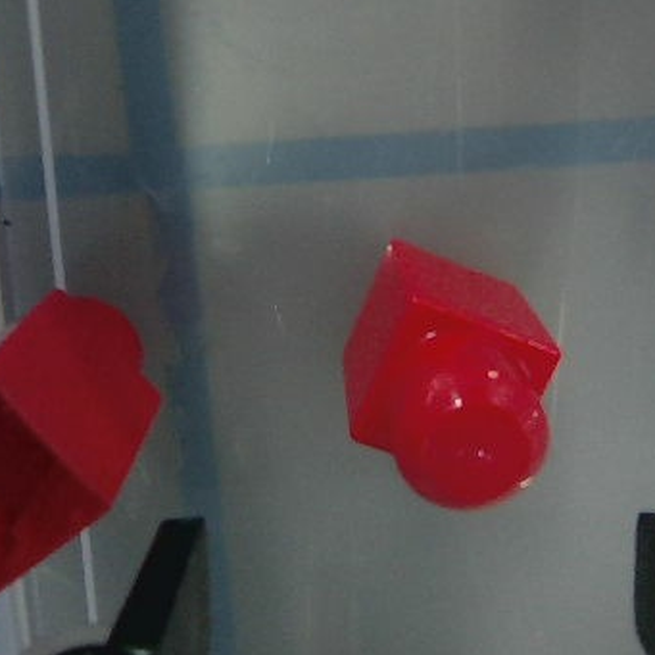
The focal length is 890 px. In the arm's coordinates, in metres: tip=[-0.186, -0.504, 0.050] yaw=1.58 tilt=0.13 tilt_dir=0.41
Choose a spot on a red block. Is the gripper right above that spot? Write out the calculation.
Red block: at (22, 458)
Spot straight below the gripper: (391, 424)
Offset right in the image: about -0.069 m
Offset up in the image: about 0.020 m (as if seen from straight overhead; perspective puts the point's pixel below the landing spot)
Image right, in the arm's axes = (cos(yaw), sin(yaw)) = (cos(1.58), sin(1.58)) = (-0.009, 1.000)
Image up, in the arm's axes = (-sin(yaw), cos(yaw)) = (-1.000, -0.009)
Move = offset right * image right + offset up * image up = -0.069 * (-0.009, 1.000) + 0.020 * (-1.000, -0.009) = (-0.019, -0.069) m
Goal = tip + move = (-0.186, -0.504) + (-0.019, -0.069) = (-0.205, -0.573) m
Length of the move = sqrt((-0.019)^2 + (-0.069)^2) = 0.072 m
Lined up (within 0.02 m)? 0.072 >= 0.02, so no
